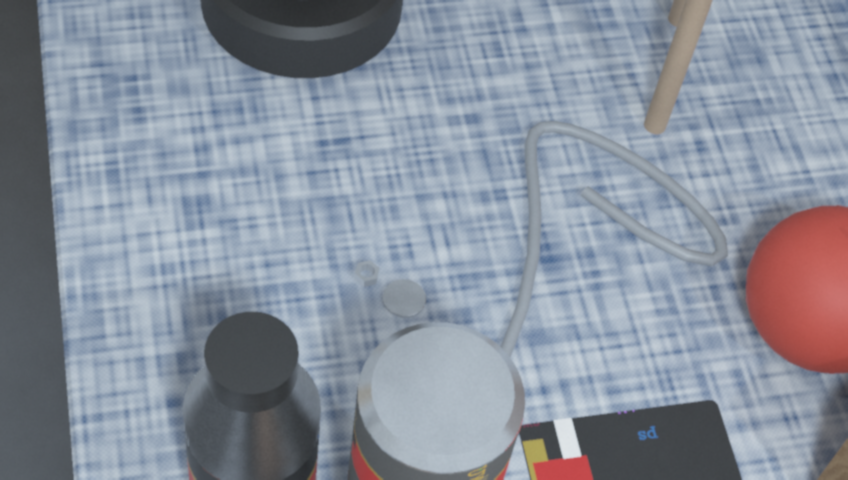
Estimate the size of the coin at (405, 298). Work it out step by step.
True size ≈ 1.8 cm
Endpoints: (383, 298), (425, 298)
Size in the image = 425 − 383 = 42 px
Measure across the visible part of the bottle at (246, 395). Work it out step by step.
True size ≈ 4.4 cm
Endpoints: (185, 395), (318, 395)
Size in the image = 318 − 185 = 133 px
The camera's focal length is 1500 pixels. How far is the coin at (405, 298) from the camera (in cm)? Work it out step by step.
Depth = focal length × true size ÷ size in the image = 1500 × 1.8 ÷ 42 = 64.3 cm
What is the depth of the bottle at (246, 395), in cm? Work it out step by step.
Depth = focal length × true size ÷ size in the image = 1500 × 4.4 ÷ 133 = 49.6 cm
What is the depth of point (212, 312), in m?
0.63
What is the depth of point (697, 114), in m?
0.71
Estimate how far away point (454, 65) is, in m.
0.72
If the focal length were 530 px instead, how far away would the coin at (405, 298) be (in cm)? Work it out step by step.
Depth = focal length × true size ÷ size in the image = 530 × 1.8 ÷ 42 = 22.7 cm
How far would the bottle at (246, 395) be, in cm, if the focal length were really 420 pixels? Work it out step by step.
Depth = focal length × true size ÷ size in the image = 420 × 4.4 ÷ 133 = 13.9 cm
